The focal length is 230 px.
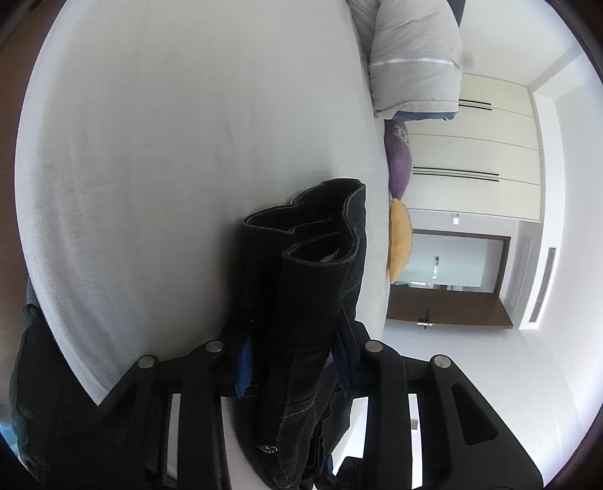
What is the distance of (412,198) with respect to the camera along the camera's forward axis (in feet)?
7.046

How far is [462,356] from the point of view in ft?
5.370

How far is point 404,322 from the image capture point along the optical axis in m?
2.271

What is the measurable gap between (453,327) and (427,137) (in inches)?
80.31

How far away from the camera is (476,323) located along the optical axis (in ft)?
6.331

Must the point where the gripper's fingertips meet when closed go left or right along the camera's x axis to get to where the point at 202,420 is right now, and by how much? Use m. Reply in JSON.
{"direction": "left", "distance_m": 0.026}

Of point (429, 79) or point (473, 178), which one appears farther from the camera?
point (473, 178)

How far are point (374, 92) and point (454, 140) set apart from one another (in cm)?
195.1

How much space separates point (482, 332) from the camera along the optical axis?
1867mm

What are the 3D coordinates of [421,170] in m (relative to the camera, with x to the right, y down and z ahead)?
(1.250, -0.761, 2.018)

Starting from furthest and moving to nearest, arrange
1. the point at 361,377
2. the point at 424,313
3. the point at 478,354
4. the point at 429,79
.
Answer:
the point at 424,313 > the point at 478,354 > the point at 429,79 > the point at 361,377

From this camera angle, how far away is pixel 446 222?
8.244 feet

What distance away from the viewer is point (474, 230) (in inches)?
94.11

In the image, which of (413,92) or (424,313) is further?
(424,313)

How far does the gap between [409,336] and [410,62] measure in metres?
2.416

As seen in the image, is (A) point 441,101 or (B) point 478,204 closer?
(A) point 441,101

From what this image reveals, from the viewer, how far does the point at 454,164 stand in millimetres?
1847

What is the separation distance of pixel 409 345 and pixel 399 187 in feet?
5.575

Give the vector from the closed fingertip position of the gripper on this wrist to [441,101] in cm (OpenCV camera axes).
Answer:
(38.5, -42.0, 31.0)

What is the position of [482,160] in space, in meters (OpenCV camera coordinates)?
(1.885, -0.879, 1.692)

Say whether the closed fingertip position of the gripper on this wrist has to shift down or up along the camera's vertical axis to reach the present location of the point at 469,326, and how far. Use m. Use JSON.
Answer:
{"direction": "down", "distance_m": 0.850}

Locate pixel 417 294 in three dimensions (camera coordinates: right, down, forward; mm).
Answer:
(1564, 636, 2714)

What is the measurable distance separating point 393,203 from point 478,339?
2.046 m

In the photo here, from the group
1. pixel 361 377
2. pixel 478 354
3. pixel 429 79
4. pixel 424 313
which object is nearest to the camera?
pixel 361 377

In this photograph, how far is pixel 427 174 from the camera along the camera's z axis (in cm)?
200.4

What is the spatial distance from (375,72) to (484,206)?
7.280 ft

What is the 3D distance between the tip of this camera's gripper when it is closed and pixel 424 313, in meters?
2.751
